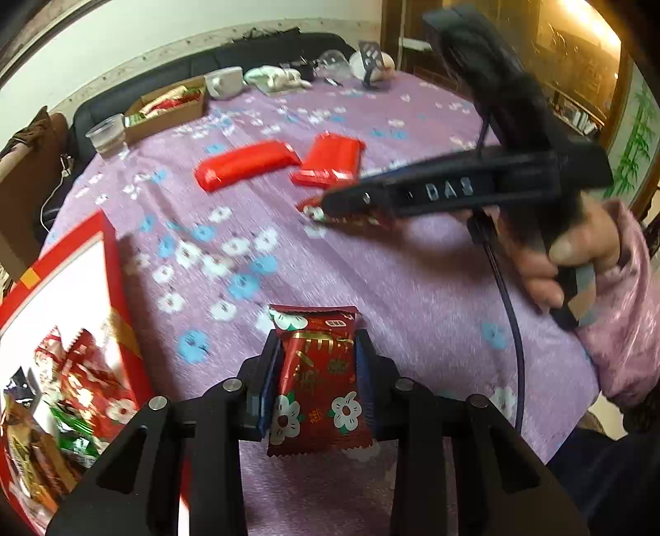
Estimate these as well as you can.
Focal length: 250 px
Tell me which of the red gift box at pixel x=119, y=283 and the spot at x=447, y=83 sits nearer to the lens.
The red gift box at pixel x=119, y=283, it seems.
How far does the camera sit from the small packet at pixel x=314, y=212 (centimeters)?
18.6 cm or so.
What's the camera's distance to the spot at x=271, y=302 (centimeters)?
The camera is 15.9 cm from the spot at x=271, y=302.
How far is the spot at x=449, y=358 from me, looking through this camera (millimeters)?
Approximately 133 mm.
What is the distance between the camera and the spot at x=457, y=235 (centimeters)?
The spot at x=457, y=235 sits about 19.4 cm away.
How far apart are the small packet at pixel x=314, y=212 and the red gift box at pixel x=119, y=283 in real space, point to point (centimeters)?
Looks like 15.6 cm.
